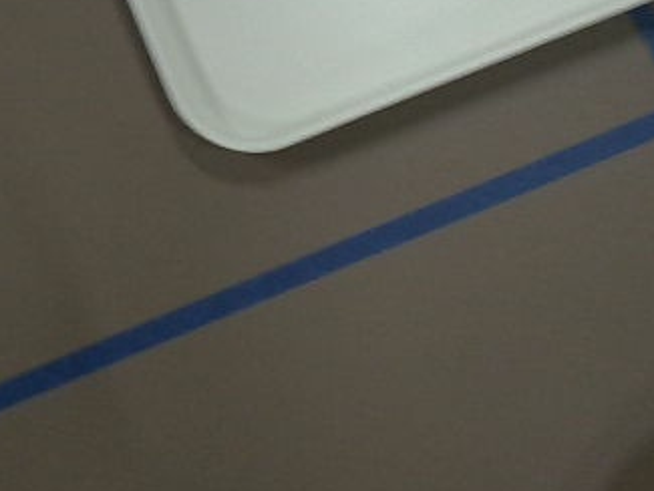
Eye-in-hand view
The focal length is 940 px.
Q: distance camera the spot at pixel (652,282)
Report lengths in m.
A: It's about 0.336m away.
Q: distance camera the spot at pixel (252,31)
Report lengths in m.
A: It's about 0.349m away.
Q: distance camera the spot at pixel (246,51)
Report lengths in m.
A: It's about 0.347m away.
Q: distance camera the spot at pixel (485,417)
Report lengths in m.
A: It's about 0.327m away.
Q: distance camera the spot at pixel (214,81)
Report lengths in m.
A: It's about 0.345m away.
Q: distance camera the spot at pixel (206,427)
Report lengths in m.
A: It's about 0.327m away.
